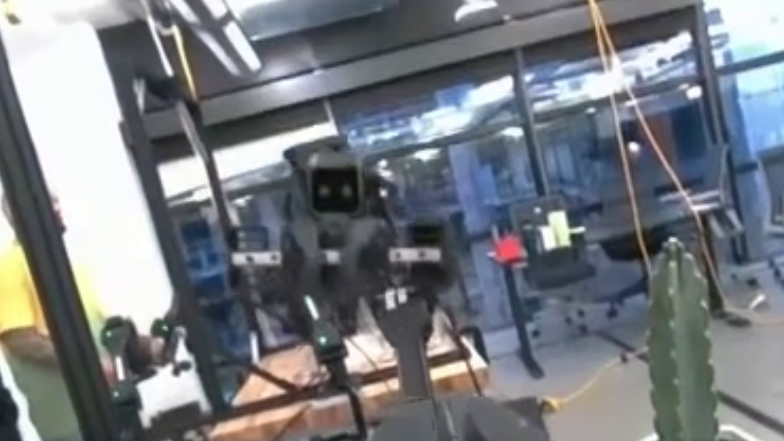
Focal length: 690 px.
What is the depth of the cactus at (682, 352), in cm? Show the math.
True size ≈ 6.0 cm
Edges: (650, 355), (711, 351)
Size in pixels = sqrt((711 - 650)^2 + (355 - 351)^2) = 61 px
Distance from the camera = focal length * true size / size in pixels = 690 * 6.0 / 61 = 67.9 cm
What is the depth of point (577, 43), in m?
4.752
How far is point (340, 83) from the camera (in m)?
4.946
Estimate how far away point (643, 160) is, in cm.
486.5
